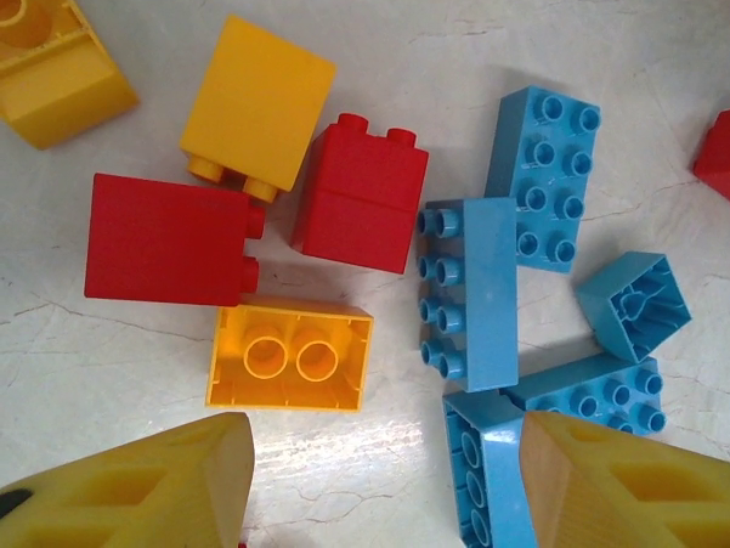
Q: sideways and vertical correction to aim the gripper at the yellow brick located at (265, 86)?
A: 1.3 inches to the left, 2.3 inches up
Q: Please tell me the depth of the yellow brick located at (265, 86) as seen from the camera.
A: 5.1 inches
